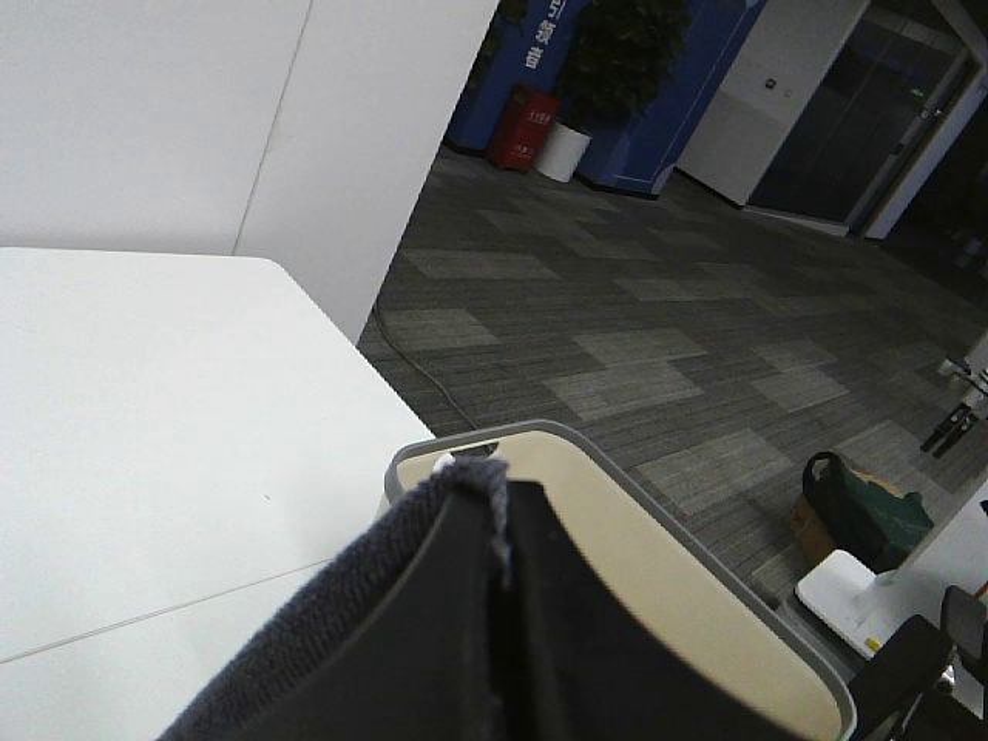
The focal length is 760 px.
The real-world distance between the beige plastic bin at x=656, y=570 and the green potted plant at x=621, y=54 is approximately 524.9 cm.
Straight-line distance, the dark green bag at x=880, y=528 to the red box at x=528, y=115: 389.2 cm.
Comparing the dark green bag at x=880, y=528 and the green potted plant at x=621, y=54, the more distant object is the green potted plant.
